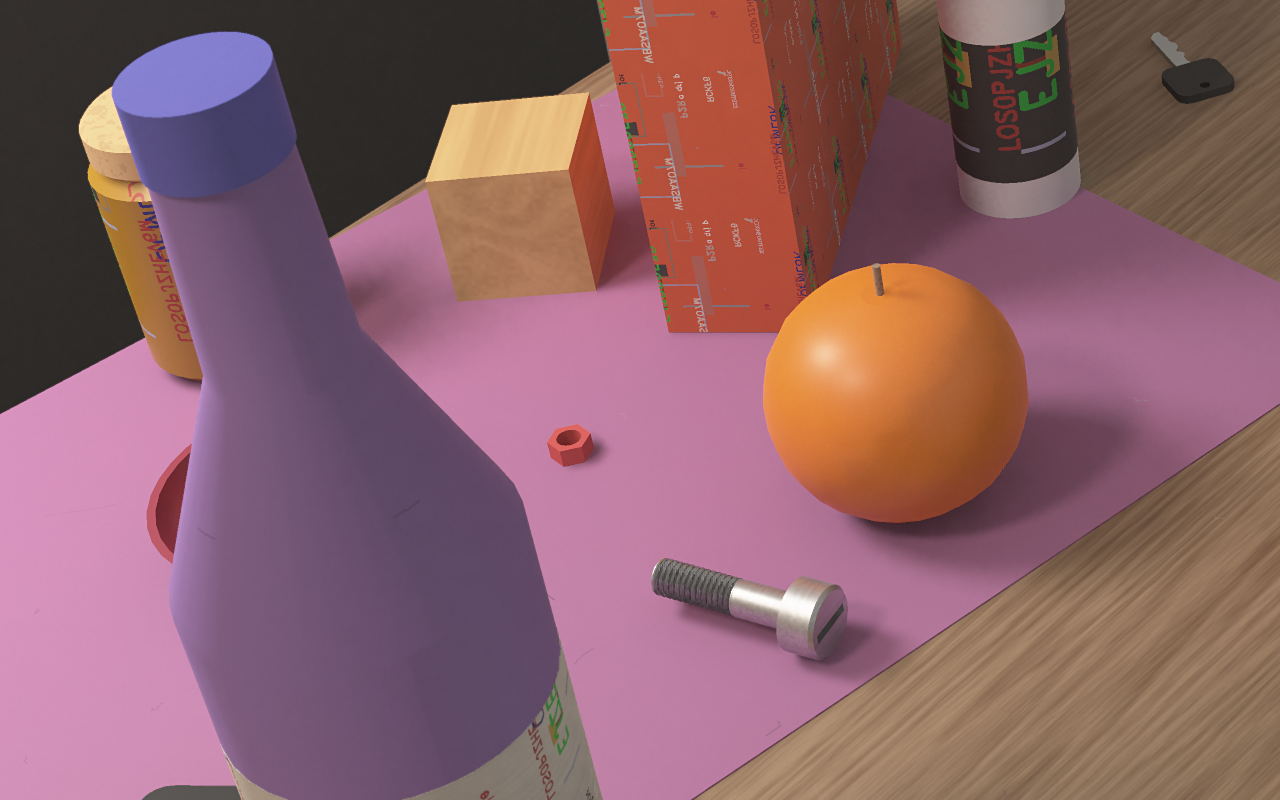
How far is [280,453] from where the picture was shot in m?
0.494

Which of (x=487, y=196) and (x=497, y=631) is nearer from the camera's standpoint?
(x=497, y=631)

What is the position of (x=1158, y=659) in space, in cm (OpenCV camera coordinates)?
(14.7, 7.4, 73.2)

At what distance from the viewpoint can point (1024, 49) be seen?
0.880m

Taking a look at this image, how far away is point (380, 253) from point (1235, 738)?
40.9 cm

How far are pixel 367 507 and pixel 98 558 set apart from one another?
382 millimetres

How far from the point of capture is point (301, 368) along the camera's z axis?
0.489 metres

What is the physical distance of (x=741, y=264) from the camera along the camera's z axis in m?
0.876

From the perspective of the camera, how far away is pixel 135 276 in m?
0.903

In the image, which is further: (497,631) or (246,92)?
(497,631)

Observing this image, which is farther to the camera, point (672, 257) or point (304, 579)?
point (672, 257)

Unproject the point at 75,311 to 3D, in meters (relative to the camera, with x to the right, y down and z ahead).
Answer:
(-0.298, -0.047, 1.357)

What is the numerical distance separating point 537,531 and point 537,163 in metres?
0.150

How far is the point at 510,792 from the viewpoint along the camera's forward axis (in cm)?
53.7

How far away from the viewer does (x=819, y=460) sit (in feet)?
2.511

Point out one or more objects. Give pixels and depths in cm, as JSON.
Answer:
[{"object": "cube", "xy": [522, 197], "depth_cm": 91.1}, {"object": "nut", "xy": [570, 445], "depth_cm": 84.9}]

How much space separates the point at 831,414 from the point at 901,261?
0.168m

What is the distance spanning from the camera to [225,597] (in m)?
0.507
